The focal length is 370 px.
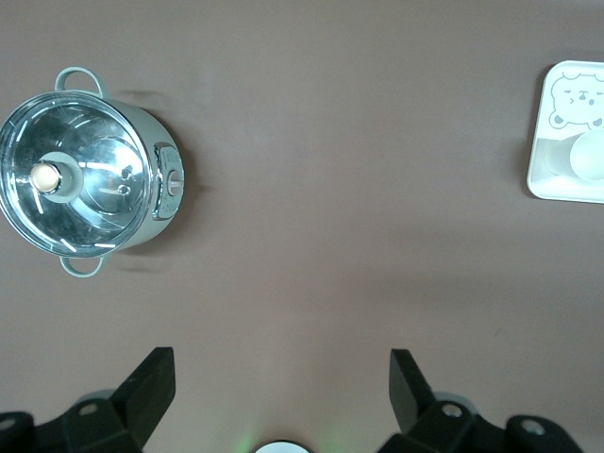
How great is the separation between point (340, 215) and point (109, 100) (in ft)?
1.32

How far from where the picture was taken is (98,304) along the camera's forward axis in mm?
703

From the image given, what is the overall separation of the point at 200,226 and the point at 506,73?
0.58 m

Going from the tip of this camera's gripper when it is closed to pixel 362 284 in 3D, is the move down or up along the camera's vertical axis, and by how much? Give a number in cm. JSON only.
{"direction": "down", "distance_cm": 3.6}

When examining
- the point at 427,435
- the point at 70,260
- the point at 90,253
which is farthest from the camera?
the point at 70,260

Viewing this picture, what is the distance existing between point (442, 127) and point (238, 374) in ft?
1.92

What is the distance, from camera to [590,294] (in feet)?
2.11

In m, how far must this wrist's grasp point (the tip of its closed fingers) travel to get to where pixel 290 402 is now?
0.61

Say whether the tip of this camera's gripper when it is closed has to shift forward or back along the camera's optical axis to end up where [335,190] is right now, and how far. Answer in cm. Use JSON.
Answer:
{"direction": "forward", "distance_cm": 47.7}

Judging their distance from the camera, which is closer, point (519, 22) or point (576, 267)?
point (519, 22)

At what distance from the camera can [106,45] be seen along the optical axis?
2.054 ft

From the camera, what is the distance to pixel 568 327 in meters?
0.65

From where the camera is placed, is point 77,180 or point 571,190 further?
point 571,190

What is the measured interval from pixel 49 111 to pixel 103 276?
12.21 inches

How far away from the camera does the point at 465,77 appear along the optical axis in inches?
23.63

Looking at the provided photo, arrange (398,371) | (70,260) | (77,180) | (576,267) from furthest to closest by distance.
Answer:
(70,260) > (576,267) > (77,180) > (398,371)

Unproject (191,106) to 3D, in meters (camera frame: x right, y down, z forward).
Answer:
(-0.198, -0.217, 0.634)

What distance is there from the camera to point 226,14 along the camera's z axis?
0.61 m

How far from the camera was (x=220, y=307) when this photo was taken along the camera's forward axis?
0.69 m

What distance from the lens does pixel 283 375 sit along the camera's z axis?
2.306 ft

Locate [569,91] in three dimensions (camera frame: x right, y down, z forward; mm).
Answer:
(431, -227, 590)

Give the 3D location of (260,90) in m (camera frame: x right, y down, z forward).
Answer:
(-0.075, -0.240, 0.623)

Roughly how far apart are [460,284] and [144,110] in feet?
2.10

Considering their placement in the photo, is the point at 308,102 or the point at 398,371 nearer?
the point at 398,371

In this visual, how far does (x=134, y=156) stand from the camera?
59.9cm

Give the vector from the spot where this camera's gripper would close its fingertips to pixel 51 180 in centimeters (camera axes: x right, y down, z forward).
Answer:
(-32.1, -12.7, 30.9)
